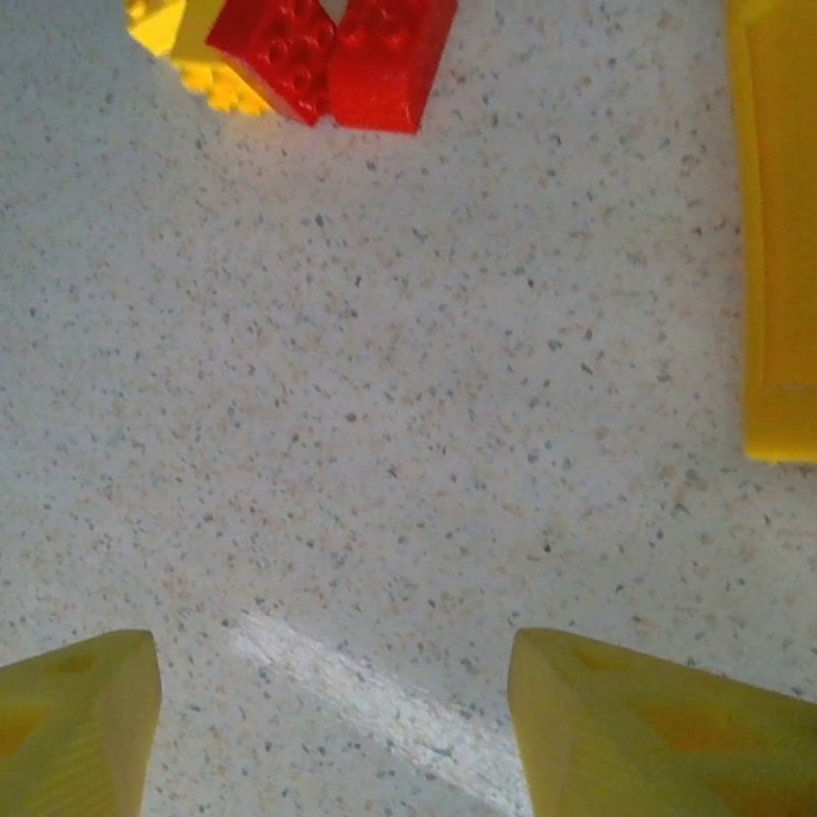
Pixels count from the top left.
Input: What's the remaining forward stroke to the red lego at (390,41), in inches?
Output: 6.9 inches
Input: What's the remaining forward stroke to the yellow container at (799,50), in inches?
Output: 3.8 inches
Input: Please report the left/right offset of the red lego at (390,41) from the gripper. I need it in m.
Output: Right 0.020 metres
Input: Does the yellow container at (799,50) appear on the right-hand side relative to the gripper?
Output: Yes
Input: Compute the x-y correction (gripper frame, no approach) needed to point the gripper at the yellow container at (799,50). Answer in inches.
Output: Right 4.0 inches, up 3.1 inches
